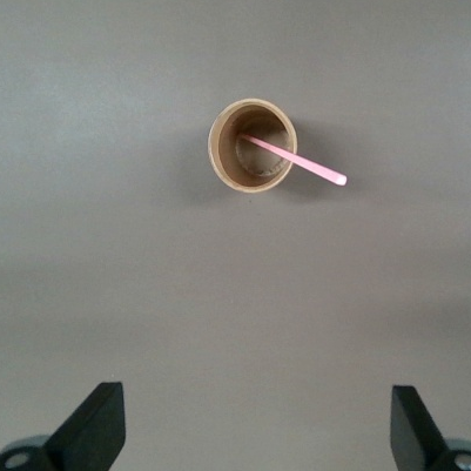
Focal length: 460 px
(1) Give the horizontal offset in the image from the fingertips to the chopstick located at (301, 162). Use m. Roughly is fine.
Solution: Maybe 0.02 m to the right.
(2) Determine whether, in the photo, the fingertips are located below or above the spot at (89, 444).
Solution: The fingertips appear above the spot at (89, 444) in the photo.
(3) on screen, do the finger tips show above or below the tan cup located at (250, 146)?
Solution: In the shot, the finger tips are below the tan cup located at (250, 146).
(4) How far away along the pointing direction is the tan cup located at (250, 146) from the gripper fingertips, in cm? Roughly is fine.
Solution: It's 38 cm.
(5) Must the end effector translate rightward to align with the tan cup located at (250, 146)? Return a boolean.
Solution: False
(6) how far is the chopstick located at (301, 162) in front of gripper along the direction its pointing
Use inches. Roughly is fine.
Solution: About 9 in, forward only.
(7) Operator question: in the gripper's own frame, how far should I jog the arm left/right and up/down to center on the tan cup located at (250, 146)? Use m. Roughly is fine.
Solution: It's 0.03 m to the left and 0.11 m up.
